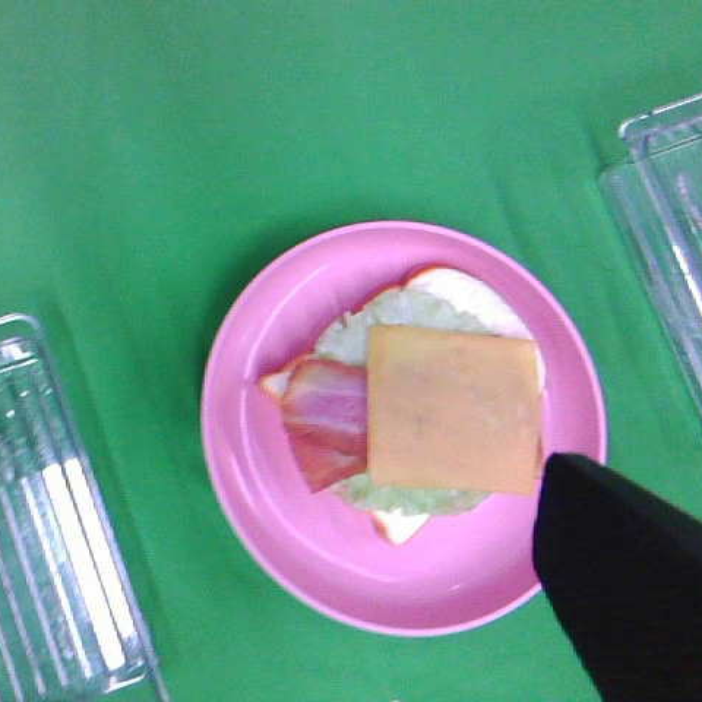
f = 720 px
> Left or right: which way must the jaws travel to line up with the bacon located at (325, 416)?
right
> What is the fingertip distance to the cheese located at (455, 395)?
approx. 26.5 centimetres
> Up or down from the gripper's aim in the wrist cam: how far to the plate located at (464, 571)?
18.6 centimetres down
> Is the plate located at (464, 571) left or right of the robot hand?
right
> How much further along its pointing direction must the tool tip go to reach the level of the plate located at (464, 571)?
approx. 20.5 centimetres
